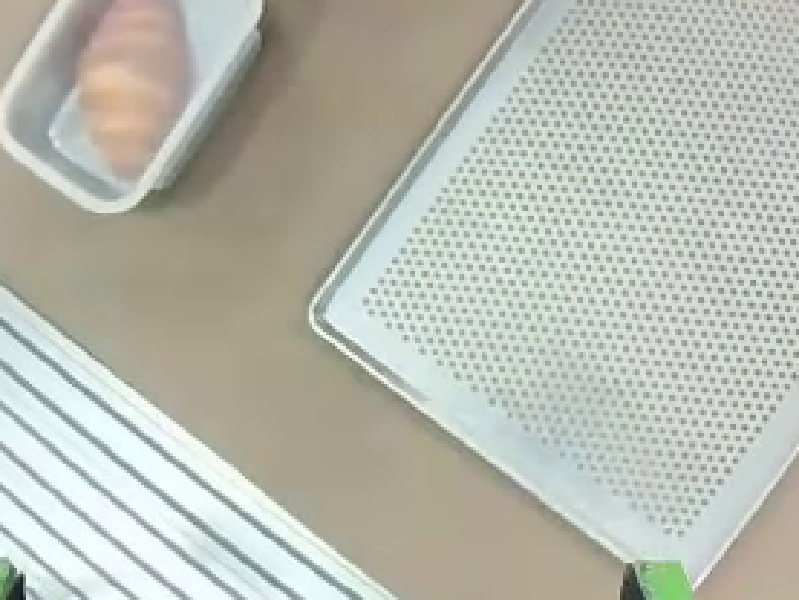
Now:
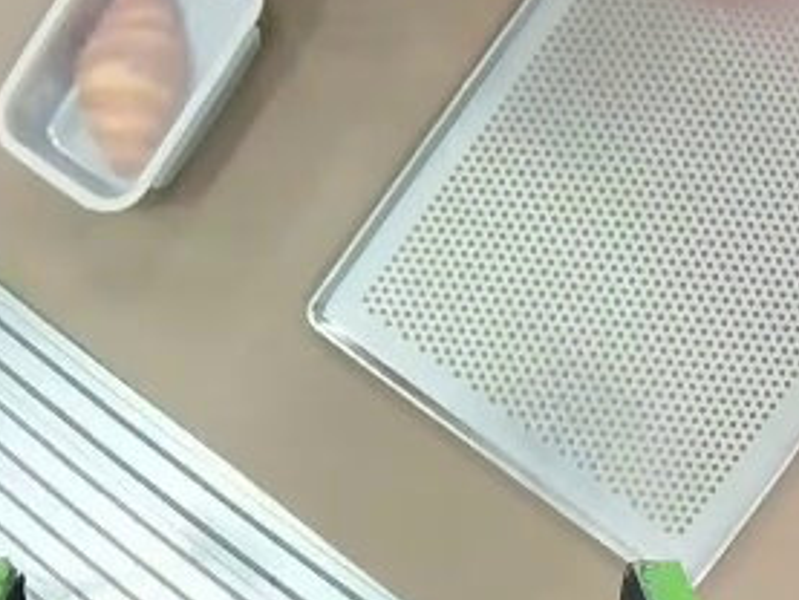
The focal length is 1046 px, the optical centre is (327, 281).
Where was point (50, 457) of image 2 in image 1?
[51, 457]
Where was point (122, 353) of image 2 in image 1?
[123, 354]
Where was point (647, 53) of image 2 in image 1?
[648, 55]
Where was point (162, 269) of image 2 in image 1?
[163, 270]
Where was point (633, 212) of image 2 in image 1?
[633, 214]
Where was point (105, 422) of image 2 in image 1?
[106, 423]
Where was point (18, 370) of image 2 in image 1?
[19, 371]
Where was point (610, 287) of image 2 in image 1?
[610, 289]
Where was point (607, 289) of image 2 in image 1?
[607, 291]
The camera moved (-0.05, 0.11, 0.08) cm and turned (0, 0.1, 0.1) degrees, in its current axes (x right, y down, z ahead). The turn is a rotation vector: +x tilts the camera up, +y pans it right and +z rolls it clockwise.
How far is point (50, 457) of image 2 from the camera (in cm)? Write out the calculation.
Same point in image 1: (51, 457)
Lens distortion: too large to triangulate
Depth by eye ≈ 87.6 cm
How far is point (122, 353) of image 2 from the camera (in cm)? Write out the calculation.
Same point in image 1: (123, 354)
Lens distortion: small
Without the rotation = (123, 354) rotated by (0, -0.1, -0.1) degrees = (121, 354)
Disparity in x = 121 - 122 = -1 px, too small to triangulate
Depth by eye ≈ 71.6 cm
